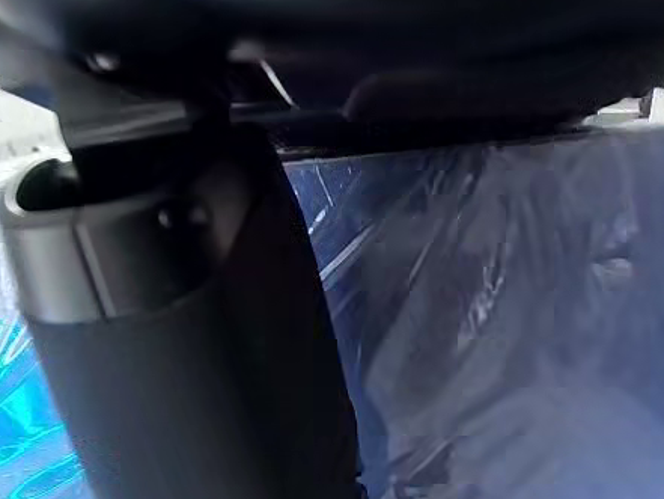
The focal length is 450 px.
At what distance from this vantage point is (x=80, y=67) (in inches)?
2.60

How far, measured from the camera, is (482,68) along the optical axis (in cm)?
11.3

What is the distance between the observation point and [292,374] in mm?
76

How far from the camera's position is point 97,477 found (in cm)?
7.2

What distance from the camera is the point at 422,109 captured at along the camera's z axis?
128 millimetres

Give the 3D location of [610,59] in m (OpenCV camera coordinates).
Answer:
(0.072, -0.049, 0.113)

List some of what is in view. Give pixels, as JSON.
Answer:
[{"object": "folder", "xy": [604, 358]}]

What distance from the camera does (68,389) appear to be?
0.07 m

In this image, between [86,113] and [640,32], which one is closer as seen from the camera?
[86,113]

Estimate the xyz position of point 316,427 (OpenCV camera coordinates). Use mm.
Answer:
(-3, 32, 81)

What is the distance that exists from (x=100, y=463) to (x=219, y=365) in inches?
0.99

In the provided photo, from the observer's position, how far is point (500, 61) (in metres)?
0.11

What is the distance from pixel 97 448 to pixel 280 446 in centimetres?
2.7

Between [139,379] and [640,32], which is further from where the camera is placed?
[640,32]

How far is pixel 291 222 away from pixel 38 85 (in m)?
0.04

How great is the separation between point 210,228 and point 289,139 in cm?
3.8

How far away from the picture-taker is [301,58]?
64 millimetres
